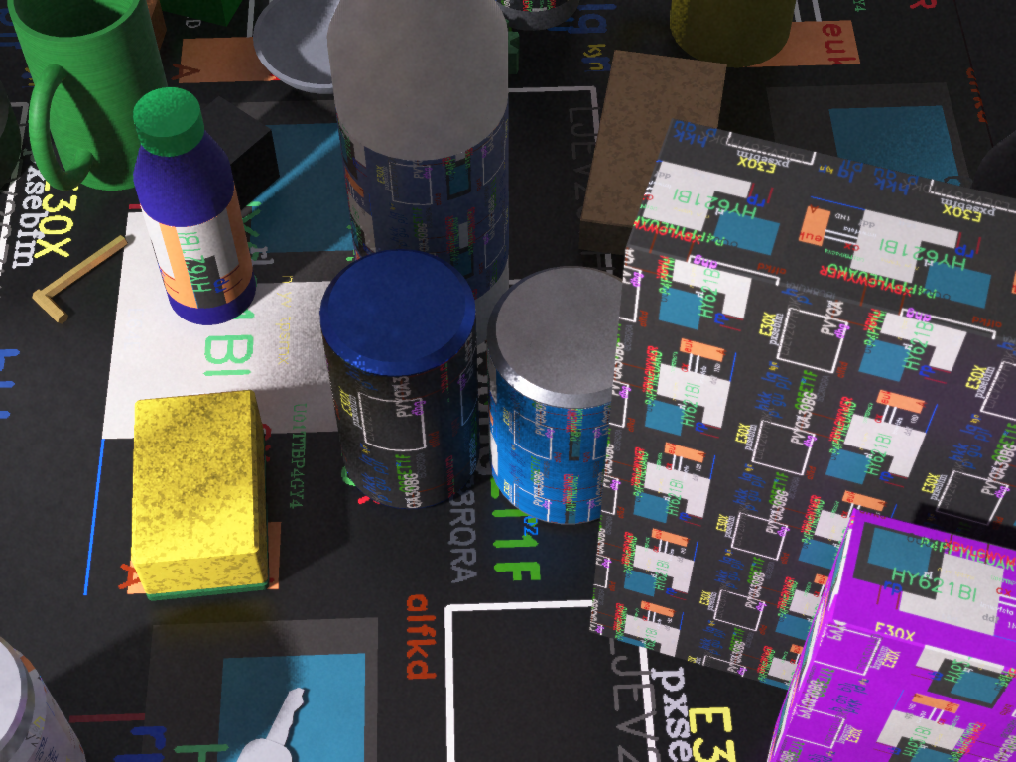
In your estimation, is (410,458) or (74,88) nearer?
(410,458)

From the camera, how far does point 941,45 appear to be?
940 millimetres

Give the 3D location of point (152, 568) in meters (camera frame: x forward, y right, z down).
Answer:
(0.721, -0.157, 0.082)

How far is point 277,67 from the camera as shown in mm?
914

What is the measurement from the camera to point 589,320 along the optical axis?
69.9cm

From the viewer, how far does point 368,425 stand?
713mm

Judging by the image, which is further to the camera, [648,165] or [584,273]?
[648,165]

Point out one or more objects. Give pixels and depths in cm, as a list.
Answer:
- mug (86,85): 81.5 cm
- hex key (72,277): 84.4 cm

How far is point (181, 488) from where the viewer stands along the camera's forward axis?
735 mm

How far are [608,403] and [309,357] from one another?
200 mm

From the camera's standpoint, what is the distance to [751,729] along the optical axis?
71.4 cm

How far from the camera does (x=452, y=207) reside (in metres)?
0.726

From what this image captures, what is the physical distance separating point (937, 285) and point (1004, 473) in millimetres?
81

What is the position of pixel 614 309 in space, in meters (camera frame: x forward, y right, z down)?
(0.703, 0.046, -0.031)

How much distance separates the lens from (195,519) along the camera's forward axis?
0.726m

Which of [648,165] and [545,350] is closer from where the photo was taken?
[545,350]

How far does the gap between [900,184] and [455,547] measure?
320mm

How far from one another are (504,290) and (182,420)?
0.568 ft
